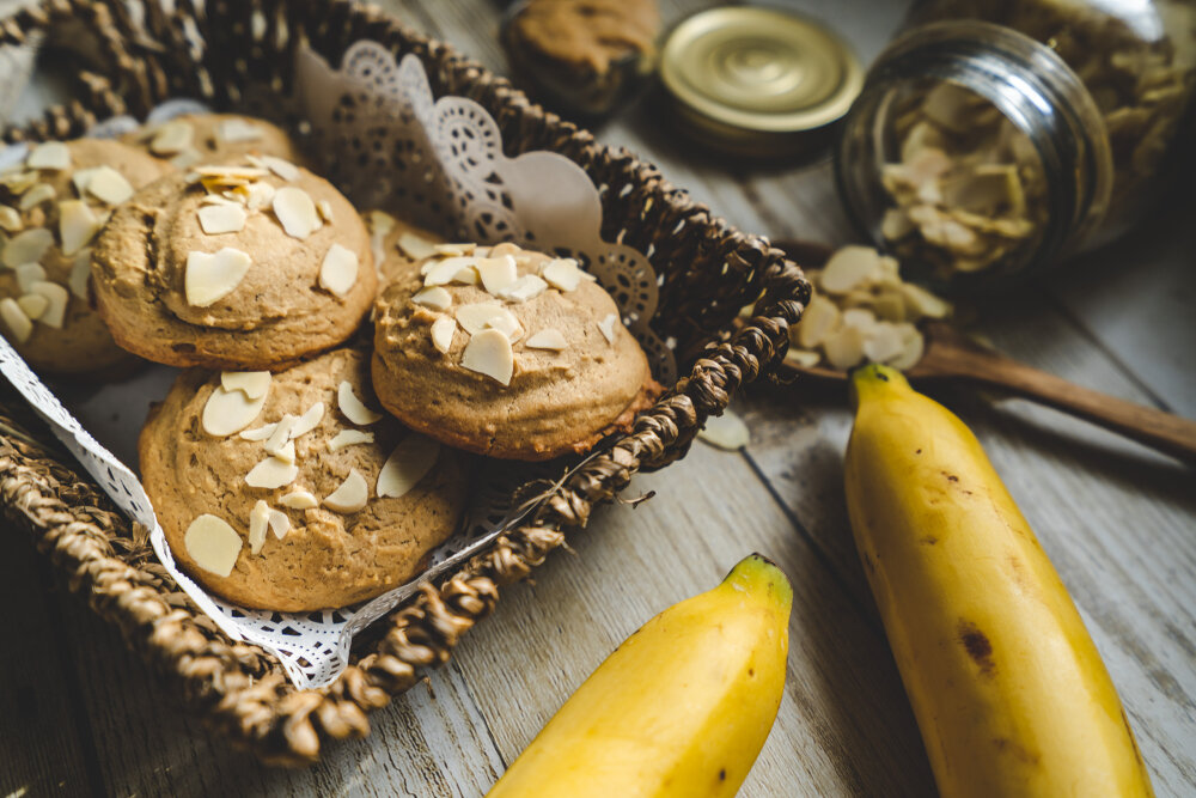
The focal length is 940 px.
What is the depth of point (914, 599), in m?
0.205
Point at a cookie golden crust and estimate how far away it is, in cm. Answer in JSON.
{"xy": [321, 471], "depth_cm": 19.9}
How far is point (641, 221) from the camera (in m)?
0.230
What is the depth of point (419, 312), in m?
0.199
